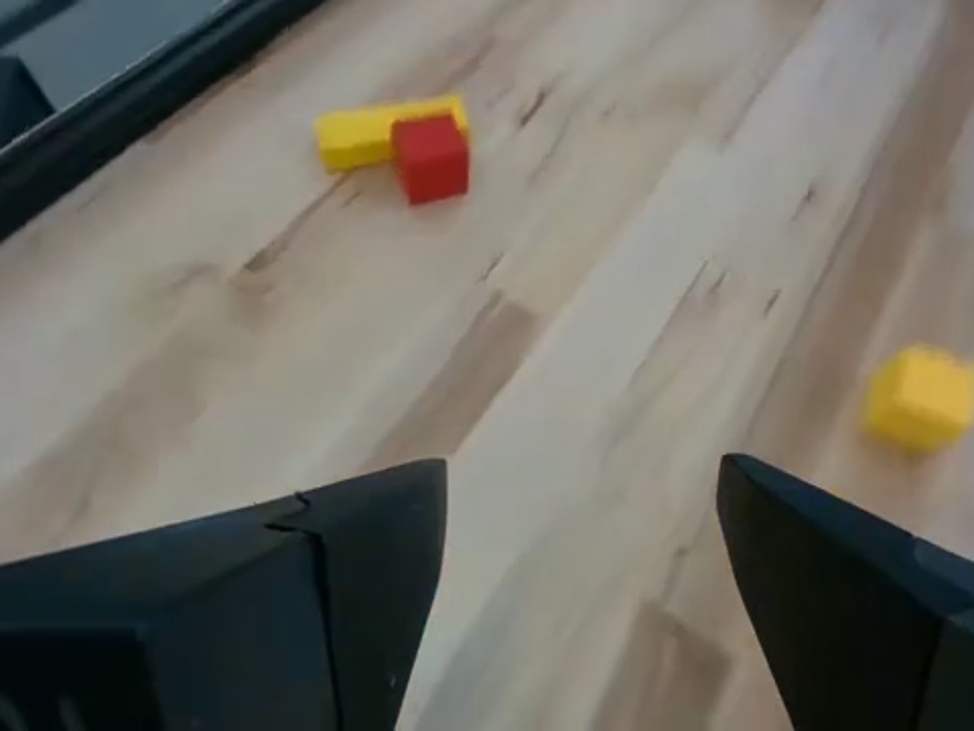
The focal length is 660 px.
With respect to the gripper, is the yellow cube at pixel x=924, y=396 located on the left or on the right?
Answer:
Right, as far as I can tell.
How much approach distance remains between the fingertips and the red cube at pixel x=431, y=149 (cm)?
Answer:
About 22.6 cm, forward only.
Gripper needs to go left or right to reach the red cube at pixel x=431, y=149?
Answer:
Confirmed: left.
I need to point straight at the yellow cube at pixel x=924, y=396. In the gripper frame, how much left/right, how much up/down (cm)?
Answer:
It's 15.4 cm to the right and 4.5 cm down.
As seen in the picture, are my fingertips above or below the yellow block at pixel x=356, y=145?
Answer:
In the picture, the fingertips are below the yellow block at pixel x=356, y=145.
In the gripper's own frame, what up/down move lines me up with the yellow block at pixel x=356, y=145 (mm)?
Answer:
Go 50 mm up.
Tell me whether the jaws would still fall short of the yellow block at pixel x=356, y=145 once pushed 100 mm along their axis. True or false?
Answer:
true
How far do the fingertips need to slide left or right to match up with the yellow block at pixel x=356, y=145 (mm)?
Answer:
Should be 92 mm to the left.
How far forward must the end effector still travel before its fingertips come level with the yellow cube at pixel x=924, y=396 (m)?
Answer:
Approximately 0.152 m.
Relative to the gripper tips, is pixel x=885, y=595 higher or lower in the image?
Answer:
In the image, pixel x=885, y=595 appears lower than the gripper tips.
